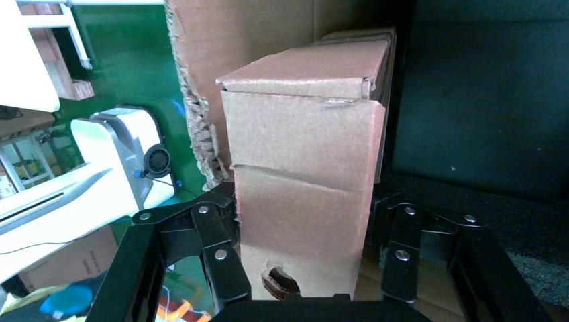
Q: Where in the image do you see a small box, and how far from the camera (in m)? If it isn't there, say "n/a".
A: (302, 194), 0.12m
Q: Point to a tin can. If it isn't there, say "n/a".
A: n/a
